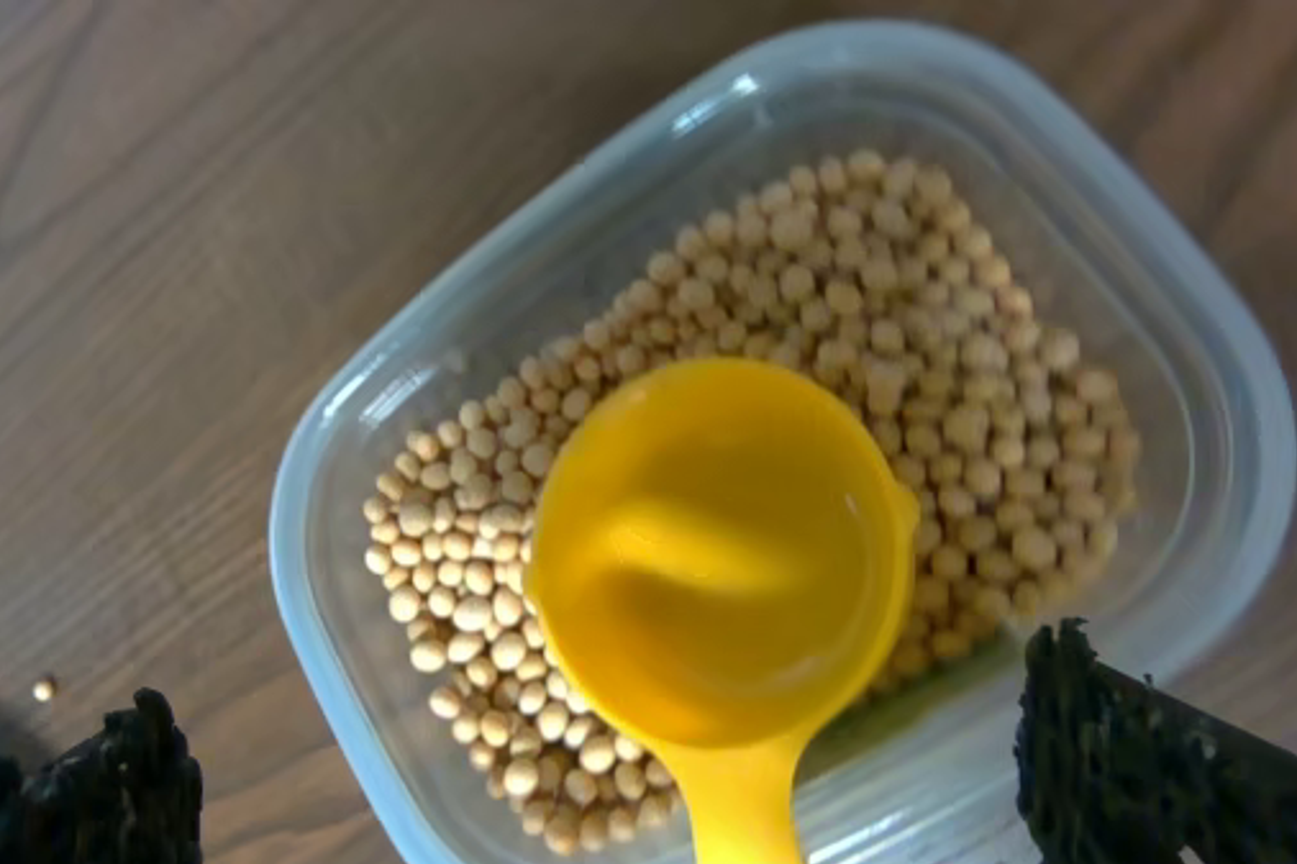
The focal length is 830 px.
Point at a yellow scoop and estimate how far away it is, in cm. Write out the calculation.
Pixel: (718, 573)
Endpoints: (527, 580), (866, 681)
Span in pixels = sqrt((866 - 527)**2 + (681 - 580)**2) = 354 px
Physical span ~ 5.9 cm
Distance = focal length * physical span / span in pixels = 830 * 5.9 / 354 = 13.8 cm
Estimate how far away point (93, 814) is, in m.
0.08
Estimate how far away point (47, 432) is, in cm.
28.5
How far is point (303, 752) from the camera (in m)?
0.24
